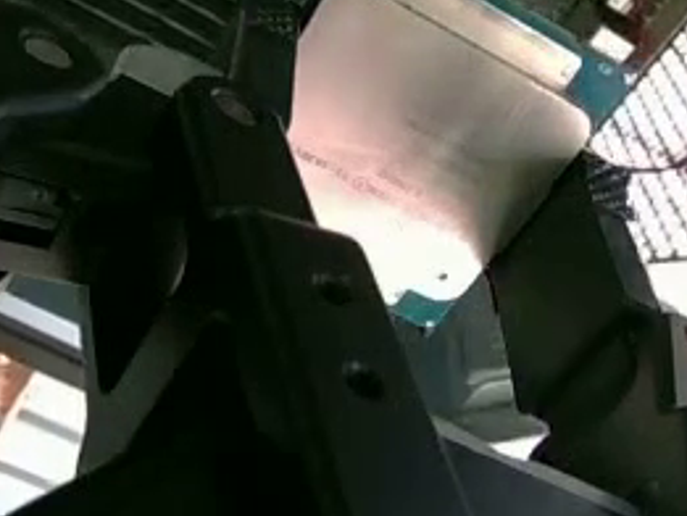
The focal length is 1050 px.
farther from camera: the point at (575, 25) than the point at (519, 235)? Write 1 for yes and 0 for no. Answer: 1
farther from camera: the point at (82, 201) than the point at (572, 361)? Write 1 for yes and 0 for no. Answer: 0
farther from camera: the point at (556, 462) than the point at (380, 103)? Write 1 for yes and 0 for no. Answer: 0
So how far is the point at (575, 25) from the point at (572, 361)? Answer in a sentence. Answer: It comes to 25.2 centimetres.
For this image, determine the depth of the point at (627, 335). Answer in a sentence. Answer: It's about 12.5 centimetres away.
